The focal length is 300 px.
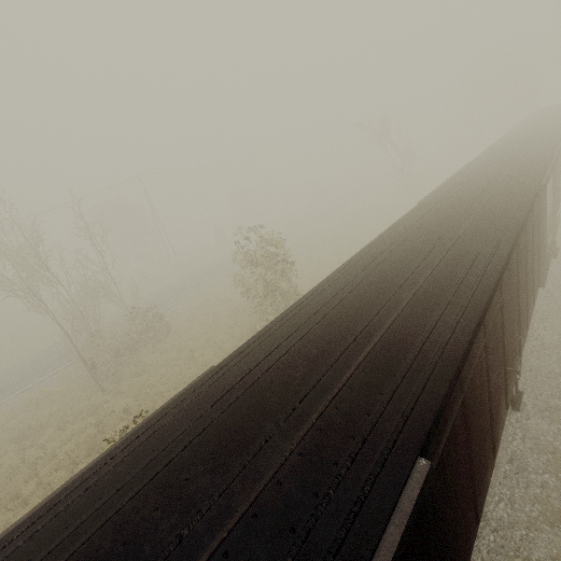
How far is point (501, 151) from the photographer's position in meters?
14.9

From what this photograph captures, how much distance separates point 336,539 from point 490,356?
441 cm

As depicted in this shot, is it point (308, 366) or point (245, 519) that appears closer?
point (245, 519)

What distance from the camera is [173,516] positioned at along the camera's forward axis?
2.77 meters

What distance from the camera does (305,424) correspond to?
3355mm

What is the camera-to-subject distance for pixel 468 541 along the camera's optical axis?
15.4ft

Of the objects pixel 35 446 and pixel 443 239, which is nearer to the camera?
pixel 443 239

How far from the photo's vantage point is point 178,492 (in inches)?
117

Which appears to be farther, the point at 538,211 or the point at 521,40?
the point at 521,40

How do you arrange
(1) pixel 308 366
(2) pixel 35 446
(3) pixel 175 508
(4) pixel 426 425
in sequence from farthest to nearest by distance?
(2) pixel 35 446
(1) pixel 308 366
(4) pixel 426 425
(3) pixel 175 508

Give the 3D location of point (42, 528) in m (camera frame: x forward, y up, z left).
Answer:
(3.20, -2.69, 2.59)

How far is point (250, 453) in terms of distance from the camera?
314 cm

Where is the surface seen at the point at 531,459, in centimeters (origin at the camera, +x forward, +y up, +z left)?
(706, -414, -580)

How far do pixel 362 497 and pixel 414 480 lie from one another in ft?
1.68

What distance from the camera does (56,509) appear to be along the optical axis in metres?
3.42

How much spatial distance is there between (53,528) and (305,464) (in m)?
2.77

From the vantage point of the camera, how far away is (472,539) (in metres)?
4.90

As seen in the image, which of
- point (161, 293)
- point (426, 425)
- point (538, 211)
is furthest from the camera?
point (161, 293)

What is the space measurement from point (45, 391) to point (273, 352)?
1948 cm

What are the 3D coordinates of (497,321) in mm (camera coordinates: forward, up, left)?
(5663, -764, -4048)
